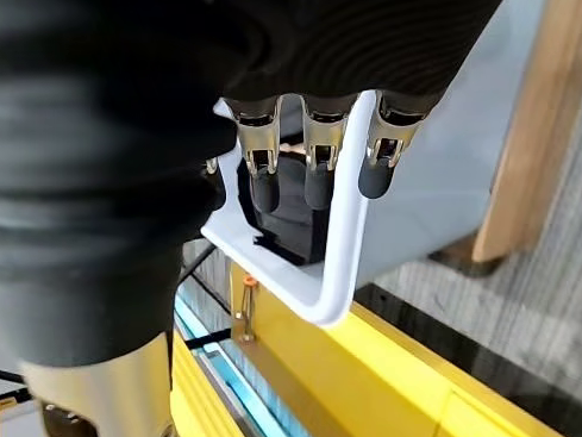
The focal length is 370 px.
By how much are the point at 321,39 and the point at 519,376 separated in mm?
649

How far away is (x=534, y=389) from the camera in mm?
530

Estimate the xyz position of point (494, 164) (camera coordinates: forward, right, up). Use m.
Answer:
(0.374, 0.200, 0.052)

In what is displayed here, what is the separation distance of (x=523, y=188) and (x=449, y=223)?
0.125 meters

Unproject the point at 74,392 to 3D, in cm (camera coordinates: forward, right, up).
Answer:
(6.0, -3.5, -2.8)

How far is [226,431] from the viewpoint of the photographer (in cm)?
41.8

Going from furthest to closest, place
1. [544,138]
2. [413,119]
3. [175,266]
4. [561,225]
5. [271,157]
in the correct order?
[561,225]
[544,138]
[271,157]
[413,119]
[175,266]

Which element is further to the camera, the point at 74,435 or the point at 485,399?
the point at 485,399

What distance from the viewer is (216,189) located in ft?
0.219

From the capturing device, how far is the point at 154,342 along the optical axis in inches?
2.50

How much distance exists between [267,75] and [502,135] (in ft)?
1.163

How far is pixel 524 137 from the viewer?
390mm

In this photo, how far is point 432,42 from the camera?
0.077 m

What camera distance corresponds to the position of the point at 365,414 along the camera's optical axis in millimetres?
605

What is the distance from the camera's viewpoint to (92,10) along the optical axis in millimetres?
42

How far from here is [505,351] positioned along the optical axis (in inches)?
22.13

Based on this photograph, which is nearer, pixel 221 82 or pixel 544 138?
pixel 221 82

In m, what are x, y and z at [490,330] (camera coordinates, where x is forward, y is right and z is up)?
(0.579, 0.320, -0.179)

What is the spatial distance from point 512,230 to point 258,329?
0.627 meters

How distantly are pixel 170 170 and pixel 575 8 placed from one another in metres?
0.454

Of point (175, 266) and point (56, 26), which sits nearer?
point (56, 26)

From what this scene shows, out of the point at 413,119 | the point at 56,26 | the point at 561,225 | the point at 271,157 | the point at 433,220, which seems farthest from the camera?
the point at 561,225

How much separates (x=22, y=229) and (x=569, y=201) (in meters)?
0.575
